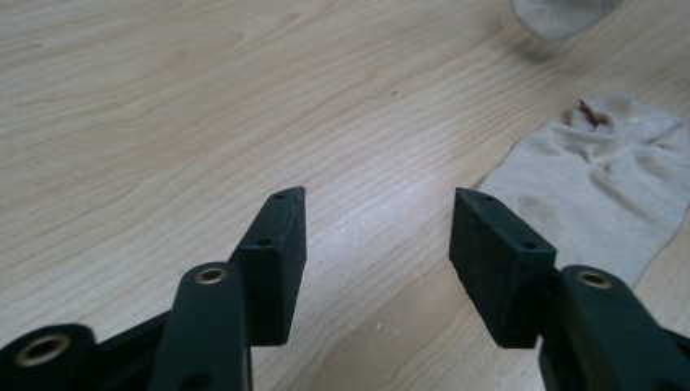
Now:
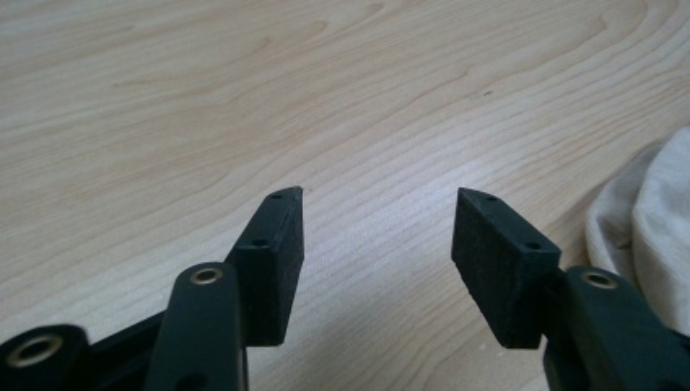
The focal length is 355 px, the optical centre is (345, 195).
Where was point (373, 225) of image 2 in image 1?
hidden
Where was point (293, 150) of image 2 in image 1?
[205, 158]
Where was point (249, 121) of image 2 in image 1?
[161, 133]
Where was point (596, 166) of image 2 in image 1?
[488, 154]
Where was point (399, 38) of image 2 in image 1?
[312, 46]
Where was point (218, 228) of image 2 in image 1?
[127, 238]
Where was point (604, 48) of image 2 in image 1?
[499, 47]
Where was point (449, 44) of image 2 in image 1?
[360, 50]
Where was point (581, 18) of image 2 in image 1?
[481, 21]
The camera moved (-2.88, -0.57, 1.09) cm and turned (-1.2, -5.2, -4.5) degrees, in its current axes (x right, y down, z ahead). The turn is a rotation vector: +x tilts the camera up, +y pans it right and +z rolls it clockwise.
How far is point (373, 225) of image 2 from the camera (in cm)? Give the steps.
Match in image 1: hidden, so can't triangulate
Depth by eye ≈ 15.9 cm
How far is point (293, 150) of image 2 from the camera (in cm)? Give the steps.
Match in image 1: (205, 158)
Lens distortion: small
Corrected for the turn = (205, 158) rotated by (1.2, 5.2, 4.5) degrees = (244, 142)
Parallax in x = 244 - 293 = -49 px
Pixels from centre = 244 - 345 = -101 px
Depth = (focal length * move right - pixels from centre * move ahead) / parallax = (355 * (-2.88) - (-101) * 1.09) / (-49) = (-1022.4 - (-110.09)) / (-49) = -912.31 / (-49) = 18.6 cm
